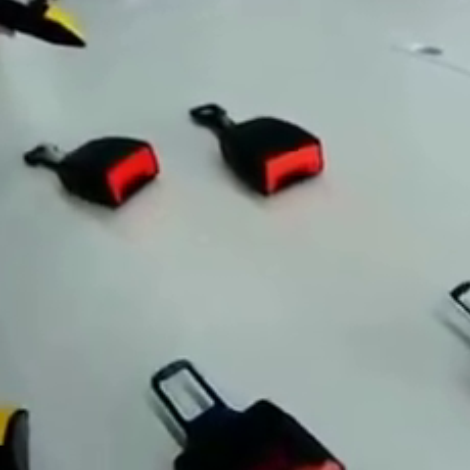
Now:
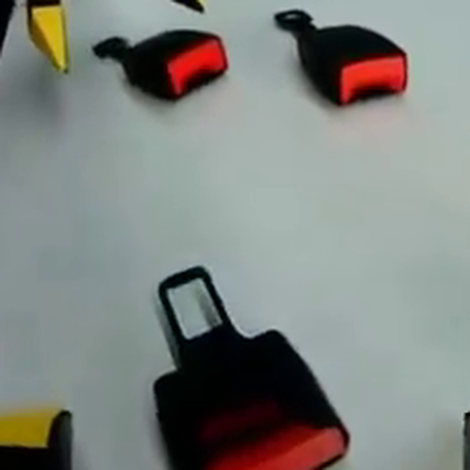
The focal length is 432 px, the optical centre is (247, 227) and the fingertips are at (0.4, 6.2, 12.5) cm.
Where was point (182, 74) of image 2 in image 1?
[120, 182]
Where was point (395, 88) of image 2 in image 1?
[314, 171]
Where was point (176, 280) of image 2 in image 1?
[165, 374]
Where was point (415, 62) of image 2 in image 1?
[327, 144]
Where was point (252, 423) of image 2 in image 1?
out of view
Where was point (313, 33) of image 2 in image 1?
[232, 129]
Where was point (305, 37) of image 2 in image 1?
[225, 133]
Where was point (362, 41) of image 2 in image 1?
[279, 134]
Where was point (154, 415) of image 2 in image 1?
out of view
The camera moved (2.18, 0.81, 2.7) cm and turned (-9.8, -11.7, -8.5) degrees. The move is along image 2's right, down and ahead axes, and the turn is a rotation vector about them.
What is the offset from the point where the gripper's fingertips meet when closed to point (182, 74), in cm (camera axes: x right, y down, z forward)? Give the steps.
Same point in image 1: (120, 182)
Lens distortion: small
Corrected for the turn = (120, 182) rotated by (9.8, 11.7, 8.5) degrees = (222, 96)
Disparity in x = 222 - 182 = 40 px
Pixels from centre = 222 - 247 = -25 px
Depth = (focal length × move right - pixels from centre × move ahead) / disparity = (432 × 2.18 - (-25) × 2.7) / 40 = (941.76 - (-67.5)) / 40 = 1009.26 / 40 = 25.2 cm
Right of the camera ≈ -4.0 cm
Down from the camera ≈ -9.4 cm
From the fingertips = (right, down, depth) - fingertips = (-4.0, -9.4, 25.2) - (0.4, 6.2, 12.5) = (-4.4, -15.6, 12.7) cm
Between the fingers? no
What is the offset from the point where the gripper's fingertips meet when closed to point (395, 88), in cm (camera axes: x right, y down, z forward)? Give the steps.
Same point in image 1: (314, 171)
Lens distortion: too large to triangulate
Depth ≈ 23.8 cm
Right of the camera ≈ 8.8 cm
Down from the camera ≈ -8.3 cm
From the fingertips = (right, down, depth) - fingertips = (8.8, -8.3, 23.8) - (0.4, 6.2, 12.5) = (8.4, -14.5, 11.3) cm
Between the fingers? no
